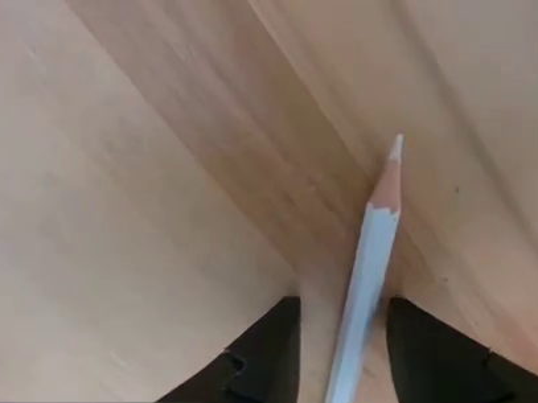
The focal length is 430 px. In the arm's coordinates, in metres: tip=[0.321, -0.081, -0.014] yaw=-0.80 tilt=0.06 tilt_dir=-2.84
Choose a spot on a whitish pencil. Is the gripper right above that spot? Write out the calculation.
Whitish pencil: at (364, 266)
Spot straight below the gripper: (348, 312)
Gap right in the picture ~ 0.002 m
Gap up in the picture ~ 0.021 m
Picture right, in the arm's axes = (cos(yaw), sin(yaw)) = (cos(-0.80), sin(-0.80)) = (0.697, -0.717)
Picture up, in the arm's axes = (-sin(yaw), cos(yaw)) = (0.717, 0.697)
Move = gap right * picture right + gap up * picture up = 0.002 * (0.697, -0.717) + 0.021 * (0.717, 0.697) = (0.016, 0.013) m
Target = tip + move = (0.321, -0.081) + (0.016, 0.013) = (0.337, -0.068) m
Length of the move = sqrt(0.016**2 + 0.013**2) = 0.021 m
Lined up (within 0.02 m)? 0.021 >= 0.02, so no
